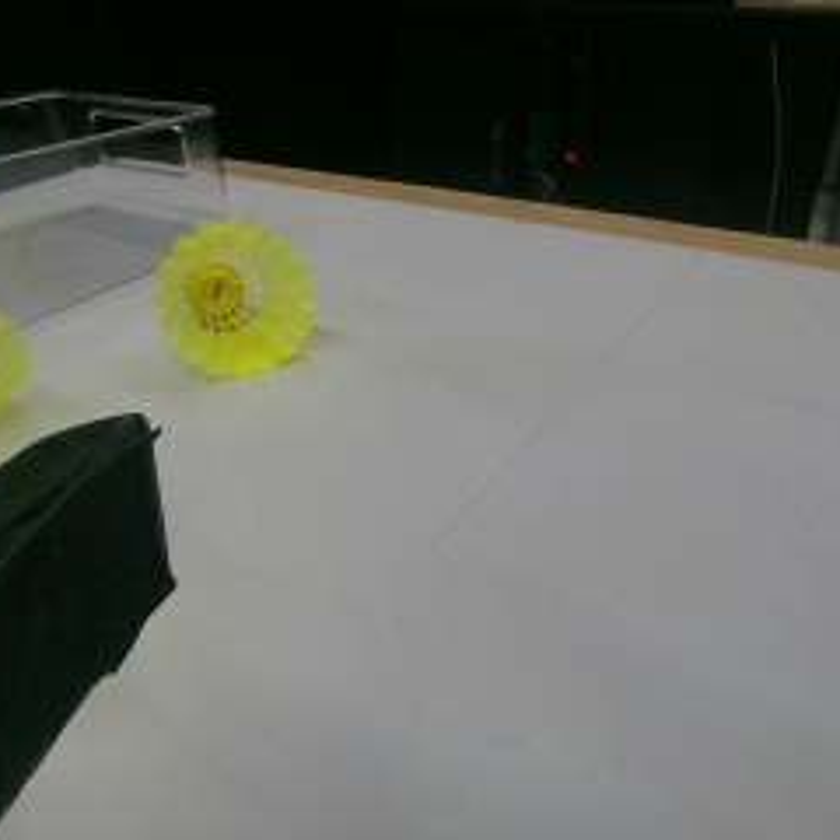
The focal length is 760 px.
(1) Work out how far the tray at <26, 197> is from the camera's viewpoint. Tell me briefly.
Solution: It's 13.4 inches away.
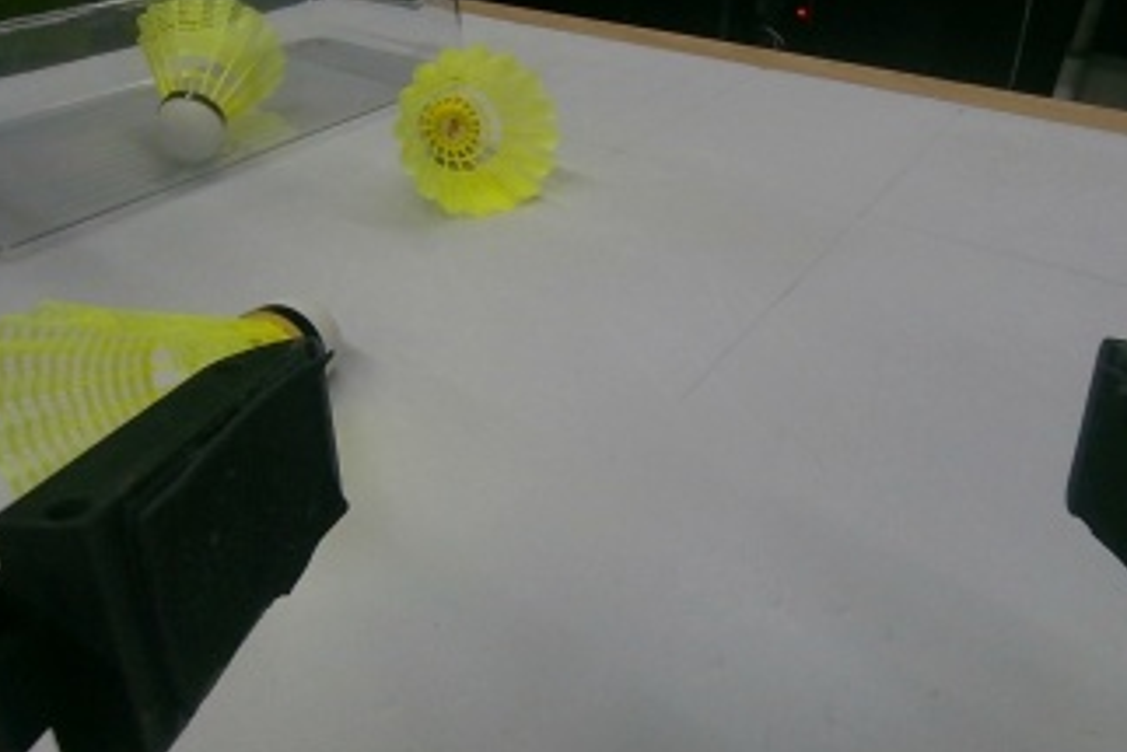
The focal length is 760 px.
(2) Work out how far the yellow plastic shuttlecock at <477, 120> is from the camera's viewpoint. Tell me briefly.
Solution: It's 12.3 inches away.
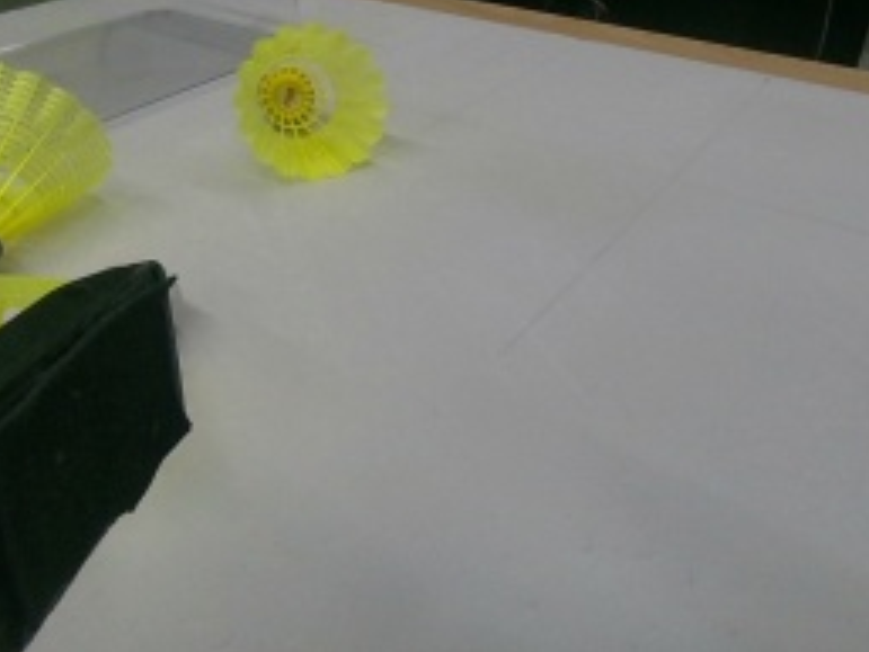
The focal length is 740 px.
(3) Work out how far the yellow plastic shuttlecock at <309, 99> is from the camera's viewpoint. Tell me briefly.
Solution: It's 13.0 inches away.
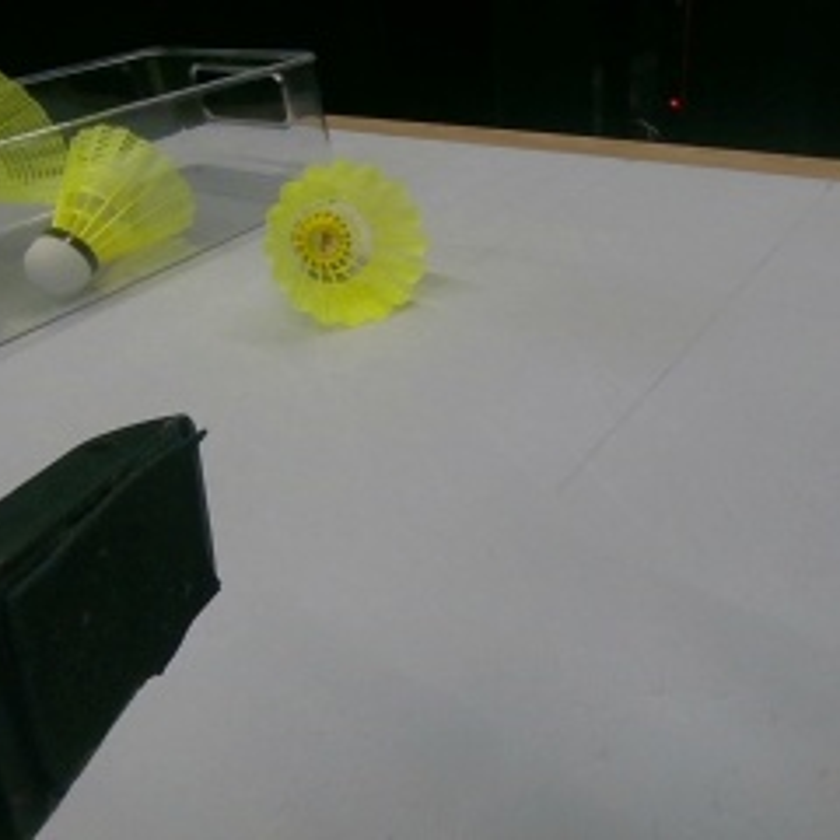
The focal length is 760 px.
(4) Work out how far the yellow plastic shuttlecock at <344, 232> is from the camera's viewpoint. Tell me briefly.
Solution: It's 12.3 inches away.
